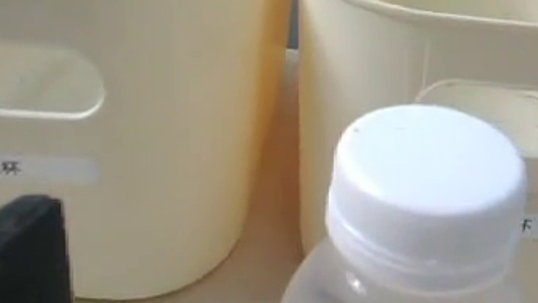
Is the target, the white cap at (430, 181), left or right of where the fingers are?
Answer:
Right
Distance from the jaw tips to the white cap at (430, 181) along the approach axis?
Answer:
~0.03 m
